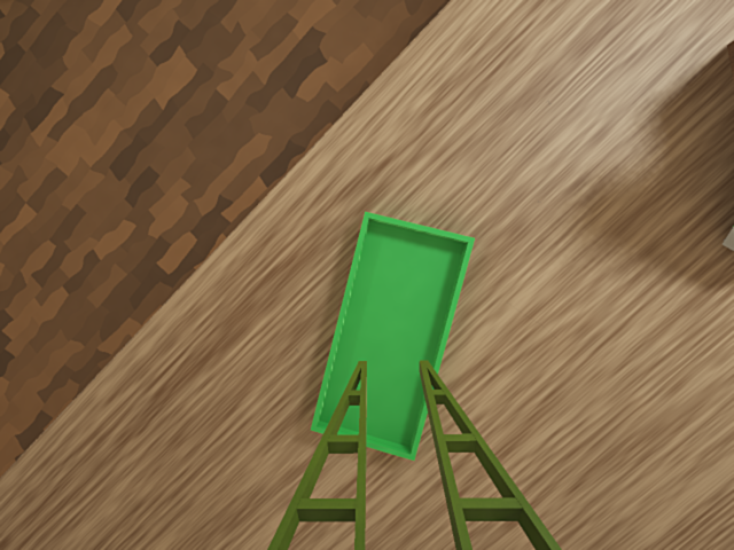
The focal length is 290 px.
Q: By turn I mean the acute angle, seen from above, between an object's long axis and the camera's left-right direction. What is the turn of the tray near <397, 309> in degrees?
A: 76
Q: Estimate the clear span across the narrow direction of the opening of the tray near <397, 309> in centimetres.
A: 8
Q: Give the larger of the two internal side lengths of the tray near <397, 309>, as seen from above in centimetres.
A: 18
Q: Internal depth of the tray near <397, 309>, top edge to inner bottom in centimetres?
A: 1
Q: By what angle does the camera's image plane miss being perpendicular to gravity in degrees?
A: 5
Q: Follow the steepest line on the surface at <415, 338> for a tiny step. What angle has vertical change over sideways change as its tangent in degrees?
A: 0
